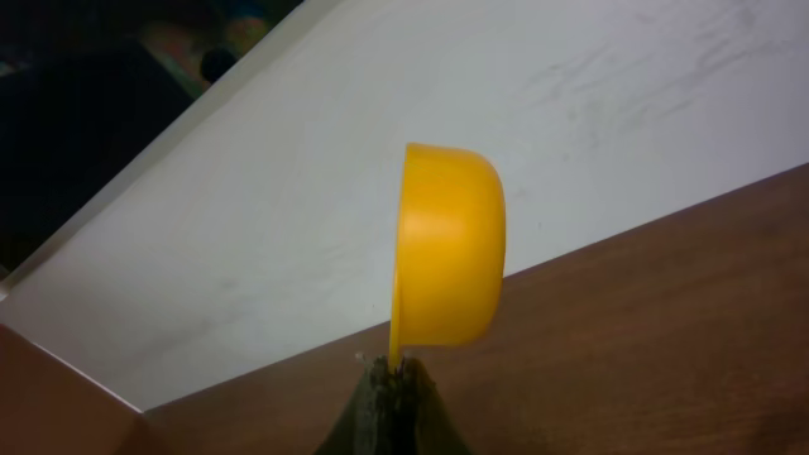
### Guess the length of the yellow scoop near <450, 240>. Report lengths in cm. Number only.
5.1

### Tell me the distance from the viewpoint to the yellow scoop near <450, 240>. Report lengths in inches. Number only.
3.7

